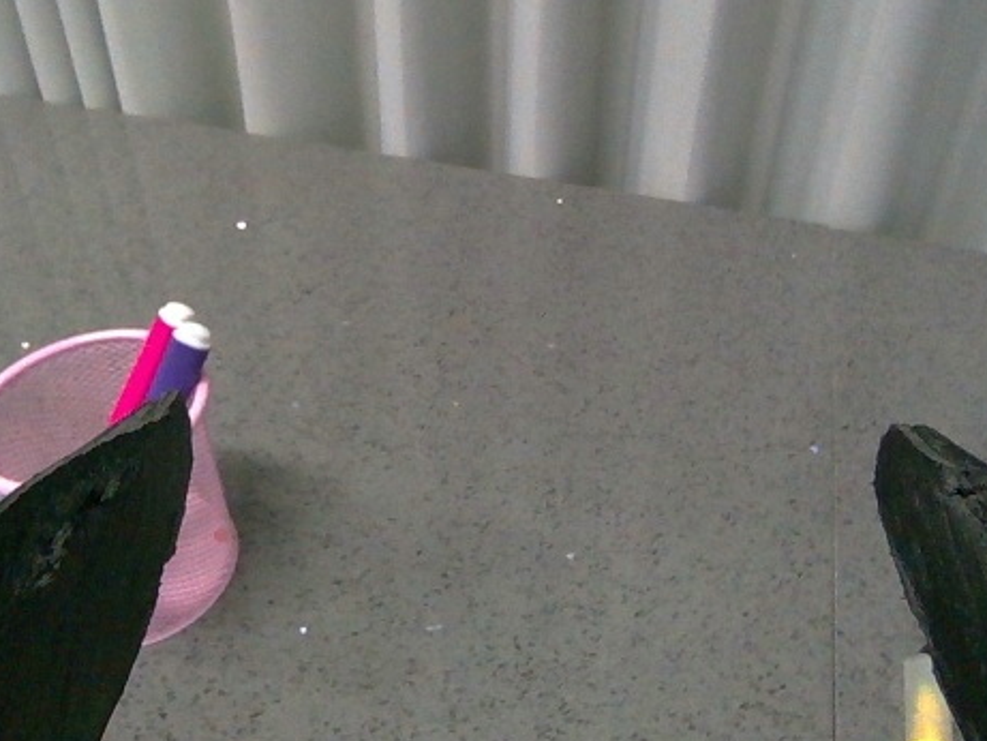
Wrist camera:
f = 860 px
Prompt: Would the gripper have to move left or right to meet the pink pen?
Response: left

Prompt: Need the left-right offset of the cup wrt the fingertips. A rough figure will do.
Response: 180 mm left

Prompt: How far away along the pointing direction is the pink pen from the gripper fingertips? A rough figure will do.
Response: about 201 mm

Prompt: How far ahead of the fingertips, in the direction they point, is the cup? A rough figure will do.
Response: about 195 mm

